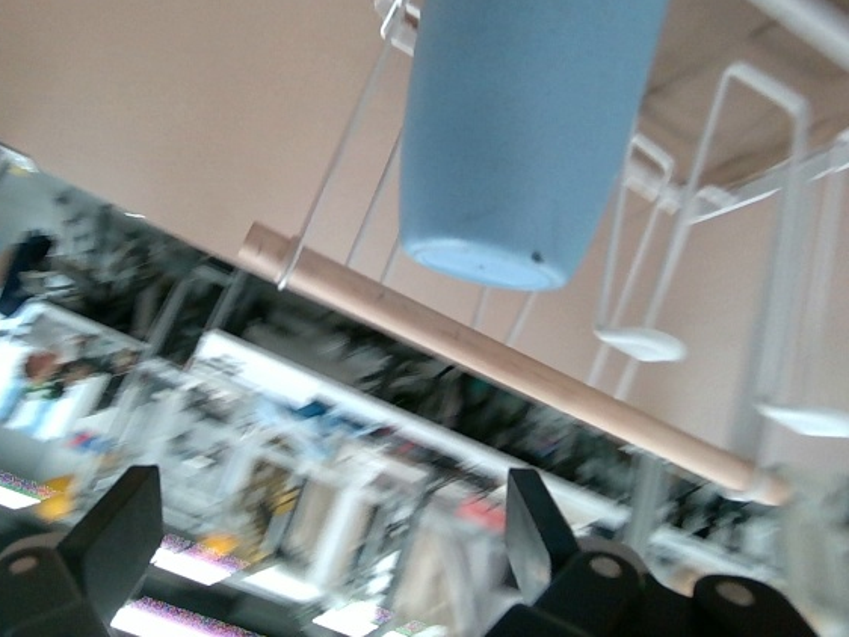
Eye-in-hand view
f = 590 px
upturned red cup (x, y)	not in this picture
gripper move toward the light-blue cup at (532,94)	right: 54 mm, up: 113 mm, forward: 3 mm
